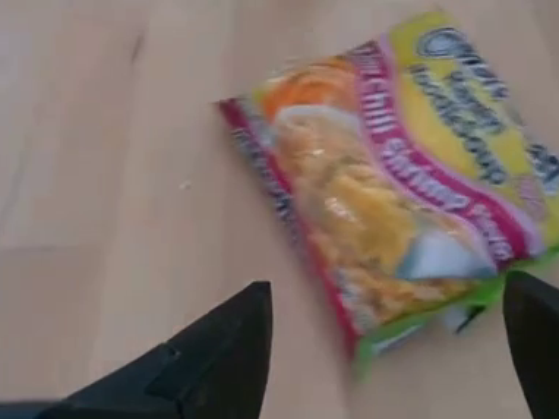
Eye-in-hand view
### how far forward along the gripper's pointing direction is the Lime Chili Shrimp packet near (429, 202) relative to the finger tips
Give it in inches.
~2.7 in

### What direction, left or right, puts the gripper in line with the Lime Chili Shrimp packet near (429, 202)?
Right

